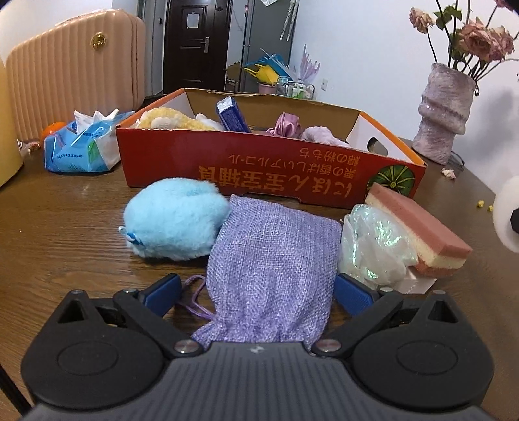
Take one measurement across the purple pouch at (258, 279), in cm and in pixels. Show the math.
True span ≈ 7.6 cm
Edge pixels: (206, 268), (332, 295)
Span in pixels = √((332 − 206)² + (295 − 268)²) = 129 px
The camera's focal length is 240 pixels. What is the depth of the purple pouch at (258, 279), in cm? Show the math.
Depth = focal length × true span / span in pixels = 240 × 7.6 / 129 = 14.1 cm
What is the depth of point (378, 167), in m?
0.212
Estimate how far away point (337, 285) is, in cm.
13.2
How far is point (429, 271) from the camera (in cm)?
14.1
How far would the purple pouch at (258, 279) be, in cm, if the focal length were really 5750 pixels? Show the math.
Depth = focal length × true span / span in pixels = 5750 × 7.6 / 129 = 338.8 cm
